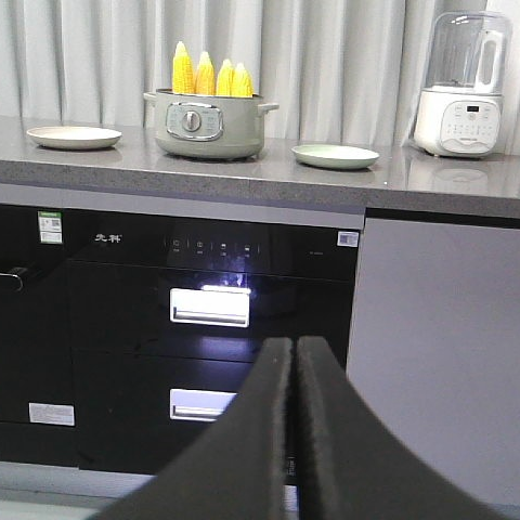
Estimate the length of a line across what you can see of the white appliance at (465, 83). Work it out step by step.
True size ≈ 21.2 cm
Opposite edges: (425, 77), (500, 89)
Size in pixels = sqrt((500 - 425)^2 + (89 - 77)^2) = 76 px
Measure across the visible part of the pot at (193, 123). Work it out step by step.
True size ≈ 25.3 cm
Opposite edges: (155, 121), (263, 129)
Size in pixels = sqrt((263 - 155)^2 + (129 - 121)^2) = 108 px
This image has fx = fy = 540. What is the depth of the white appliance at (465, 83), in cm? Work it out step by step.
Distance = focal length * true size / size in pixels = 540 * 21.2 / 76 = 150.6 cm
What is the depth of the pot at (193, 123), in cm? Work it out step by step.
Distance = focal length * true size / size in pixels = 540 * 25.3 / 108 = 126.5 cm
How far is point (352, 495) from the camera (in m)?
0.063
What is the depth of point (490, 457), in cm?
122.8
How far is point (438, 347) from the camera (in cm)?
114.1
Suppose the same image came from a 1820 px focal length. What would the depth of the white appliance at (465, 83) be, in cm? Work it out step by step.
Distance = focal length * true size / size in pixels = 1820 * 21.2 / 76 = 507.7 cm
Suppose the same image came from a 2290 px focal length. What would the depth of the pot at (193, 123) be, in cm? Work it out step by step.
Distance = focal length * true size / size in pixels = 2290 * 25.3 / 108 = 536.5 cm
